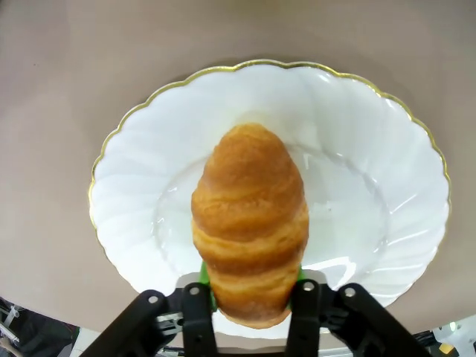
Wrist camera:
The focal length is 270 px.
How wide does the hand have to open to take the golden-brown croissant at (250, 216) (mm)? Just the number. 48
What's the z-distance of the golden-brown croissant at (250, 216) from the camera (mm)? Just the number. 93
